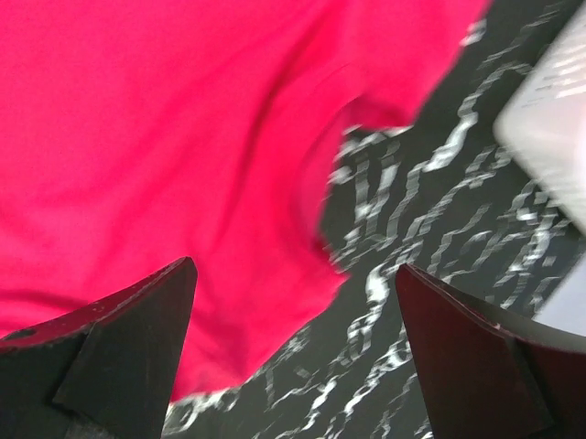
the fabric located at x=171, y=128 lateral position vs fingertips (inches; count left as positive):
+3
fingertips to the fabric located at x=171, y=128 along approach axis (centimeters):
10
